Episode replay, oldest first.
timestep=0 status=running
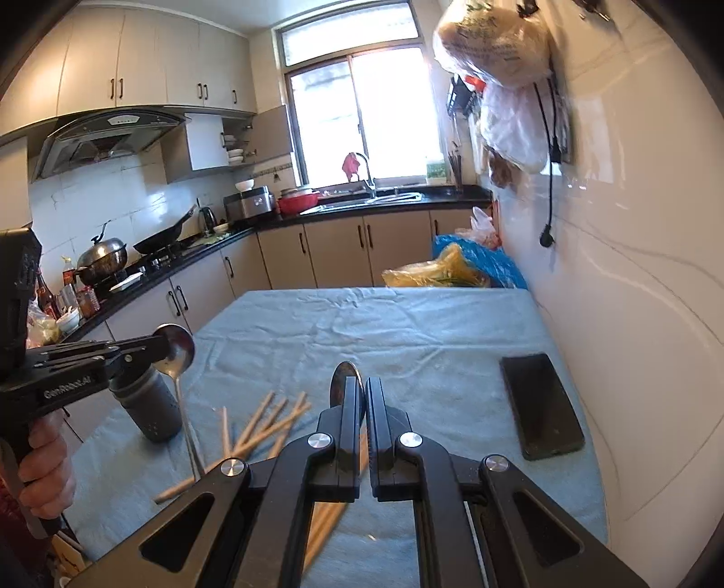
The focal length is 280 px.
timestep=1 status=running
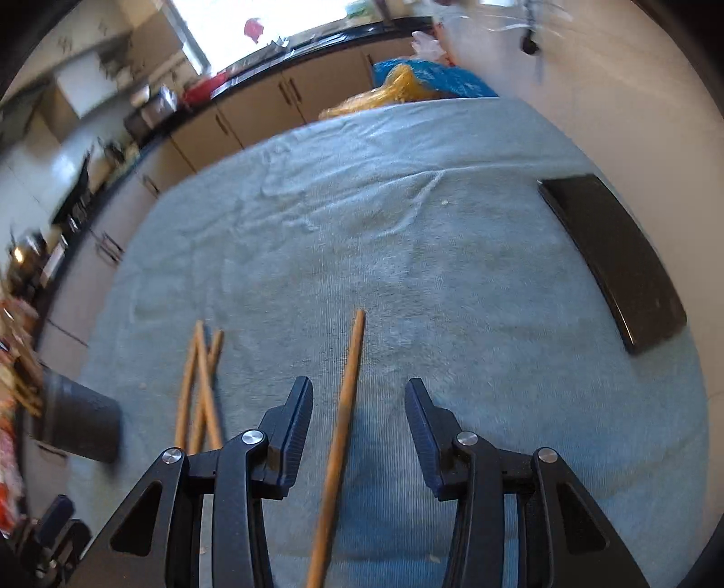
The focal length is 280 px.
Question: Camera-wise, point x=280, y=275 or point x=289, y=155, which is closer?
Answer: Point x=280, y=275

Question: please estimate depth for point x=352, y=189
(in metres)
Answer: 0.242 m

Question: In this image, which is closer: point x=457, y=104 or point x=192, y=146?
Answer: Point x=457, y=104

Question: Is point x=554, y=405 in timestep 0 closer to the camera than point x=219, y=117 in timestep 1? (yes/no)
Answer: Yes

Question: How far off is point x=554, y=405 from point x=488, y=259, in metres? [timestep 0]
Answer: 0.676 m

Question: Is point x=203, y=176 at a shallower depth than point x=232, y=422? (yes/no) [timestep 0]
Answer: No

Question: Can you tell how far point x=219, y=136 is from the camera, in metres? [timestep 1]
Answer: 1.122 m

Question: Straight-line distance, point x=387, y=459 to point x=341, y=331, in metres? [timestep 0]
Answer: 0.414 m

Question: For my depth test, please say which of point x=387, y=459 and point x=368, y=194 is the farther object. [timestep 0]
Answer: Point x=368, y=194

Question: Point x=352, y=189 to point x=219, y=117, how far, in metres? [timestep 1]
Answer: 1.354 m

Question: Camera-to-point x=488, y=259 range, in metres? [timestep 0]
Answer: 0.830 m

